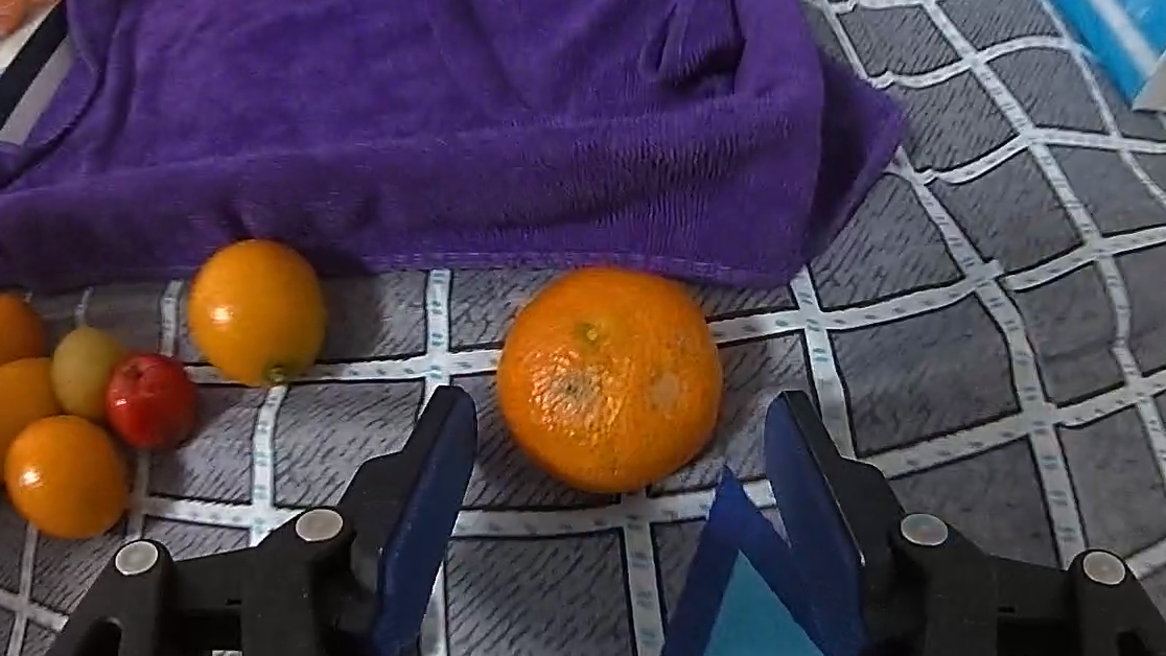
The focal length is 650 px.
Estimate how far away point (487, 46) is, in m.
0.19
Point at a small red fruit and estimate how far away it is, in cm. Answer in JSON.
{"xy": [149, 401], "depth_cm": 11.9}
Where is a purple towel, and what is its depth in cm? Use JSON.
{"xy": [419, 82], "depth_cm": 18.8}
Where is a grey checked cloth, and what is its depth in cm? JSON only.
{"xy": [1077, 344], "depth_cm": 11.9}
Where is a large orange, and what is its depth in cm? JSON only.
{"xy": [609, 380], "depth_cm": 10.3}
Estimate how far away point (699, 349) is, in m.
0.11
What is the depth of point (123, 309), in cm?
15.0
